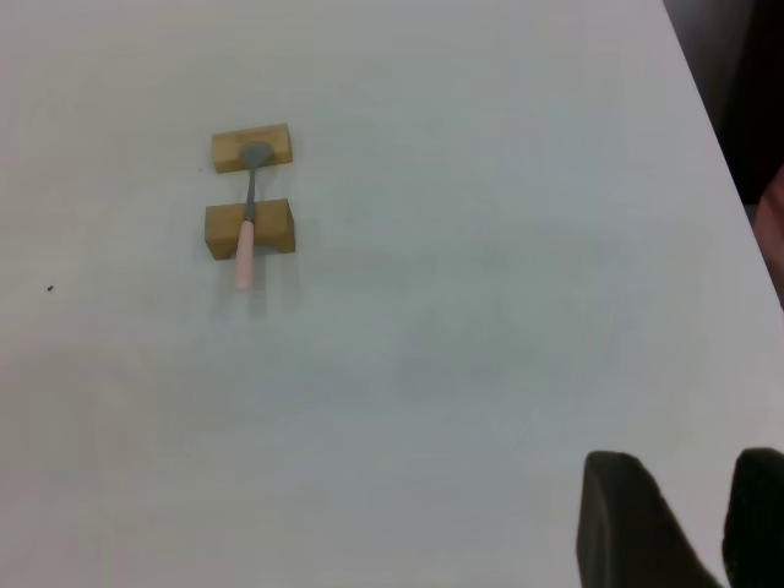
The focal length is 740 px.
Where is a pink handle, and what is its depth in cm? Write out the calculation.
Position in the image: (243, 276)
Opposite edges: (242, 289), (246, 221)
Size in pixels = √((246 − 242)² + (289 − 221)²) = 68 px
Physical size ≈ 4.7 cm
Distance = focal length × physical size / size in pixels = 740 × 4.7 / 68 = 51.1 cm
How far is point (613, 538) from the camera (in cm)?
9.5
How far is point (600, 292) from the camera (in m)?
0.487
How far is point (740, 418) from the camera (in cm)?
43.8
